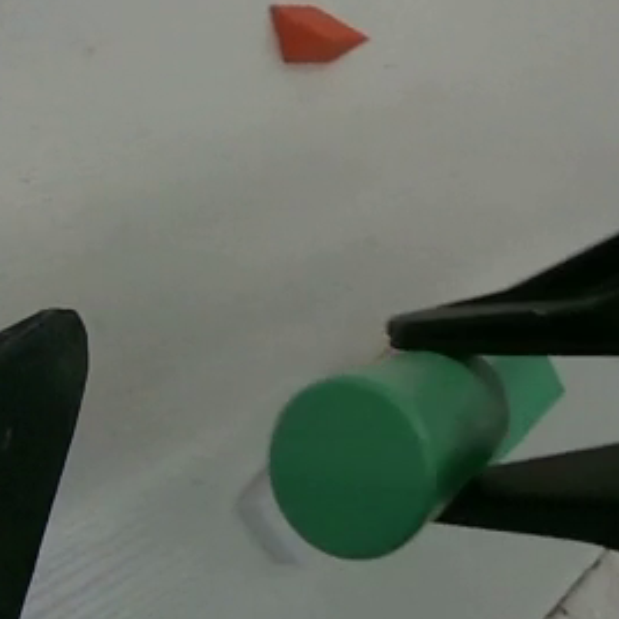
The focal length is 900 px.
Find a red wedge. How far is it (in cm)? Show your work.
Location: (315, 35)
Edges: (273, 34), (363, 34)
Apparent span = 363 − 273 = 90 px
Actual span ≈ 4.1 cm
Depth = focal length × actual span ÷ apparent span = 900 × 4.1 ÷ 90 = 41.0 cm
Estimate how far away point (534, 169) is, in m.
0.52
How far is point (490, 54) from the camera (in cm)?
52.0
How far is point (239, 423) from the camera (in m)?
0.35
